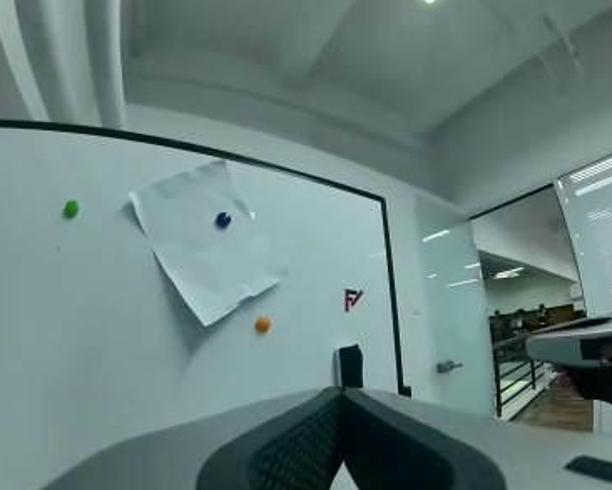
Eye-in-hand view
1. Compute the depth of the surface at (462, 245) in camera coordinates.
It's about 218 centimetres away.
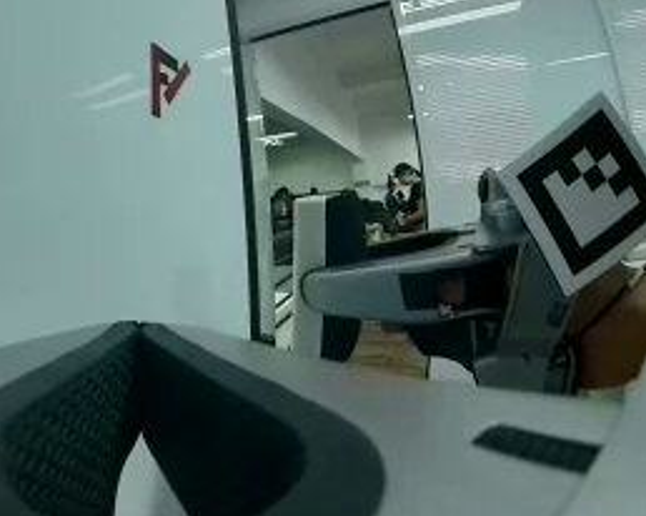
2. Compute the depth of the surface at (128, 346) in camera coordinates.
It's about 10 centimetres away.
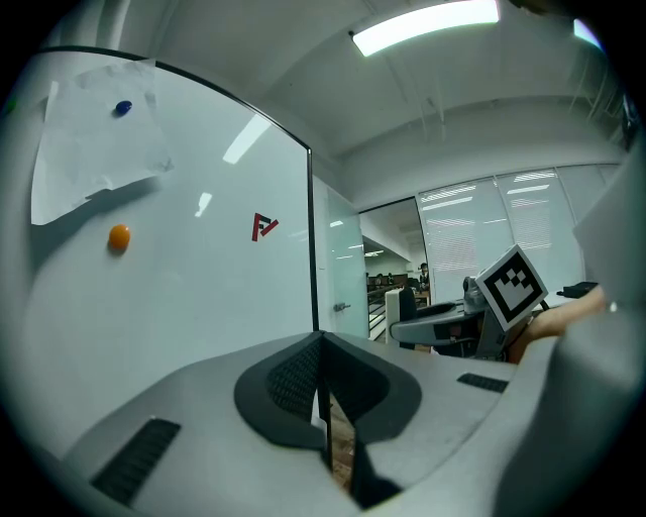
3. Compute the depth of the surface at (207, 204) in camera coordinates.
It's about 20 centimetres away.
